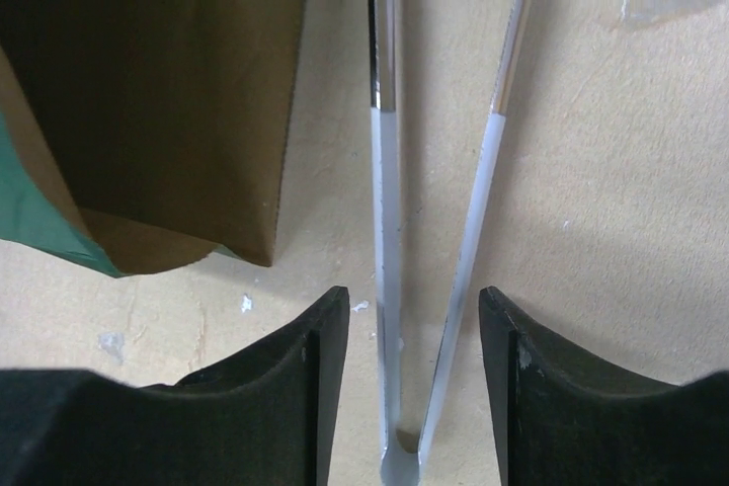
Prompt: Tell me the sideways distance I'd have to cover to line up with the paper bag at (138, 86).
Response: Roughly 0.115 m left for the paper bag.

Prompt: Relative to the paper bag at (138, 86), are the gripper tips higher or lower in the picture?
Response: In the picture, the gripper tips appear lower than the paper bag at (138, 86).

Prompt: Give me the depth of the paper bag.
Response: Roughly 0.179 m from the viewpoint.

